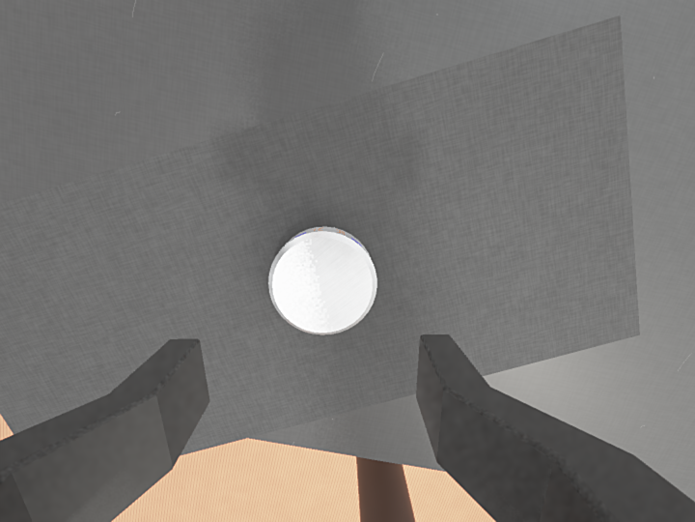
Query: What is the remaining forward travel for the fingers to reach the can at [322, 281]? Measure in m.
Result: 0.144m
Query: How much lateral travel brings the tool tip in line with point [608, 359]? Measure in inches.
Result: 10.5in right
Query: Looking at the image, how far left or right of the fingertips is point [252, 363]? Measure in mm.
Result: 76mm left
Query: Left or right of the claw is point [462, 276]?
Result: right
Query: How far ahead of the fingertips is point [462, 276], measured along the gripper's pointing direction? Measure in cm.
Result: 18.0cm
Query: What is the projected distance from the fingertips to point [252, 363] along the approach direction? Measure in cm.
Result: 17.3cm
